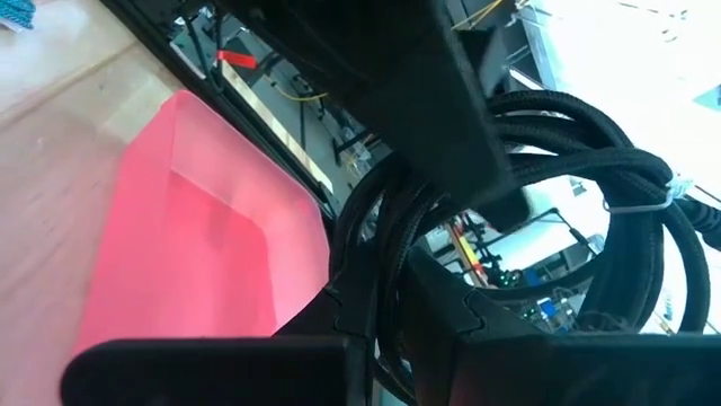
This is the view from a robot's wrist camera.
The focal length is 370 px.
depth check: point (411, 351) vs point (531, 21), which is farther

point (531, 21)

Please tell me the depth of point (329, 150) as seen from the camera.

4403 millimeters

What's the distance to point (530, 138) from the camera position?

90 millimeters

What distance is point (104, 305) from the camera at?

197 millimeters

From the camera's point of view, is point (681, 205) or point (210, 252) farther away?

point (210, 252)

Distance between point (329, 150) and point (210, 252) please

4146 millimeters

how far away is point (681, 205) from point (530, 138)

43 millimeters

